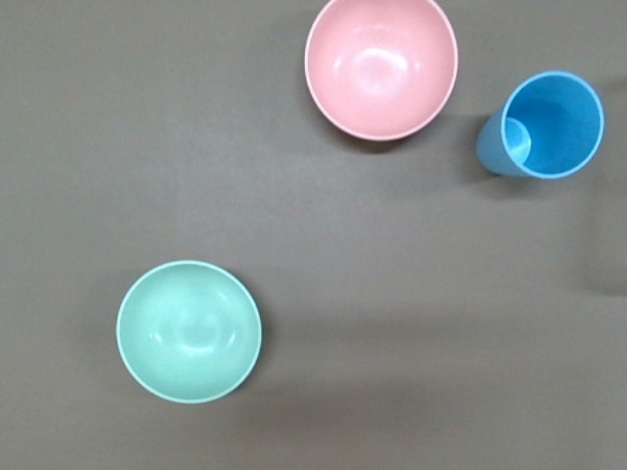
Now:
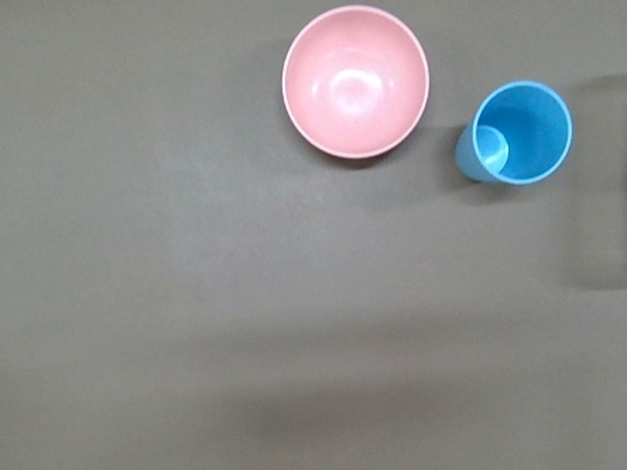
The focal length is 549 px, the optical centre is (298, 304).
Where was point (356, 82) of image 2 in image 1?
[381, 61]
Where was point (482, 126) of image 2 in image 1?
[507, 116]
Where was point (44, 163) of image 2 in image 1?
[46, 122]
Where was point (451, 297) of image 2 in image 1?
[461, 292]
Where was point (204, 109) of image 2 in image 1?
[219, 78]
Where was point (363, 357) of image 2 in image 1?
[367, 349]
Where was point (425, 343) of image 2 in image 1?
[431, 338]
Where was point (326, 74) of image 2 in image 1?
[350, 50]
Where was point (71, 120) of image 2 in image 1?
[78, 79]
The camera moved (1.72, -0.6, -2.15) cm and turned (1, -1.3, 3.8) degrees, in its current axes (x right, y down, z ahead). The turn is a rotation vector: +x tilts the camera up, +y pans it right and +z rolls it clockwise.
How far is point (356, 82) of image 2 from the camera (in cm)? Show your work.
In image 1: (381, 61)
Lens distortion: small
Corrected for the turn = (381, 61) rotated by (-1, 1.3, -3.8) degrees = (377, 66)
Parallax in x = 377 - 356 = 21 px
Pixels from centre = 377 - 298 = 79 px
Depth = (focal length * move right - pixels from centre * move ahead) / parallax = (549 * 1.72 - 79 * (-2.15)) / 21 = (944.28 - (-169.85)) / 21 = 1114.13 / 21 = 53.1 cm
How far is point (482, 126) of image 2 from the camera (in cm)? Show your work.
In image 1: (507, 116)
Lens distortion: small
Corrected for the turn = (507, 116) rotated by (-1, 1.3, -3.8) degrees = (507, 111)
Parallax in x = 507 - 482 = 25 px
Pixels from centre = 507 - 298 = 209 px
Depth = (focal length * move right - pixels from centre * move ahead) / parallax = (549 * 1.72 - 209 * (-2.15)) / 25 = (944.28 - (-449.35)) / 25 = 1393.63 / 25 = 55.7 cm
